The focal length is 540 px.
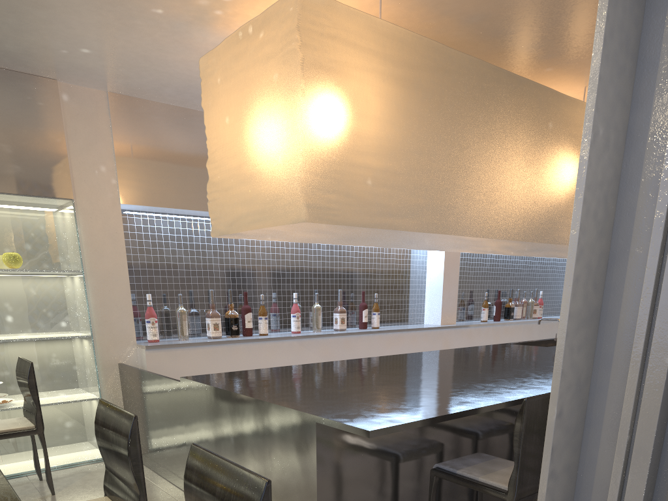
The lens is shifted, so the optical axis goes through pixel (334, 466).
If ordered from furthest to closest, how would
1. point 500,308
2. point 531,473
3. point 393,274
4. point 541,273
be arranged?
1. point 541,273
2. point 500,308
3. point 393,274
4. point 531,473

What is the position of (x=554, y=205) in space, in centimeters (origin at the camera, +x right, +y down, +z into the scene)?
(70, -83, 171)

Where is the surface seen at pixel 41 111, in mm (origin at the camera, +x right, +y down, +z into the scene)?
(-896, -1087, 1643)

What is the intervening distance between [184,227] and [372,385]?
4.09 ft

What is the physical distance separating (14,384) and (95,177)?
0.74m

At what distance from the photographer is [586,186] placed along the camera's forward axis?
53 centimetres

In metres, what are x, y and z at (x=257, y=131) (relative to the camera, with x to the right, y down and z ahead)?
(-0.17, -0.76, 1.22)

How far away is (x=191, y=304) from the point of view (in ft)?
7.29

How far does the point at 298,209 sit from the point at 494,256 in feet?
8.38

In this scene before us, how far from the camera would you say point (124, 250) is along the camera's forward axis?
190 centimetres

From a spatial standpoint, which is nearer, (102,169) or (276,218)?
(276,218)

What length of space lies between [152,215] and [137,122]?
1.01 ft

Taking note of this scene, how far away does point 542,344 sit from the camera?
2643 millimetres

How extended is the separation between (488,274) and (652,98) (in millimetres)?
3026

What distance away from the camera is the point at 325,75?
111cm

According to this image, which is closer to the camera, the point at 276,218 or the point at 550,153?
the point at 276,218

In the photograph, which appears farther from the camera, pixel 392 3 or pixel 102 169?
pixel 102 169

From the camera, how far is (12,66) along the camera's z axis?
1.55 m

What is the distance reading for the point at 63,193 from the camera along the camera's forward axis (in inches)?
68.1

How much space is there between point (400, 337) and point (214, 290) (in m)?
0.96

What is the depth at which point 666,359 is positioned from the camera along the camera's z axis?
0.50 m

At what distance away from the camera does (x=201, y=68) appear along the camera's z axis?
4.42 feet

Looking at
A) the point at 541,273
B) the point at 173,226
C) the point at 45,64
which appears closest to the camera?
the point at 45,64
